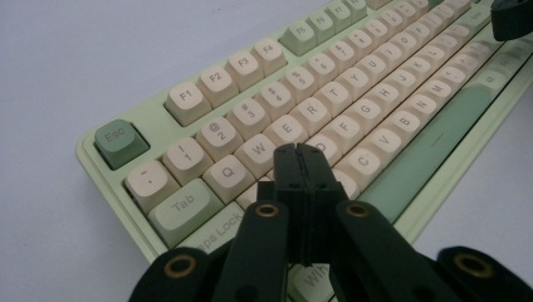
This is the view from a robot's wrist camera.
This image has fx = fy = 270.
the green Esc key how wide
(Unit: cm) A rough figure will do.
2 centimeters
ok so the green Esc key and the keyboard, which one is further away from the camera in this shot
the keyboard
What is the true 3D distance from the green Esc key @ (x=121, y=144) to the keyboard @ (x=384, y=82) in cm? A rough figure will do.
15 centimeters
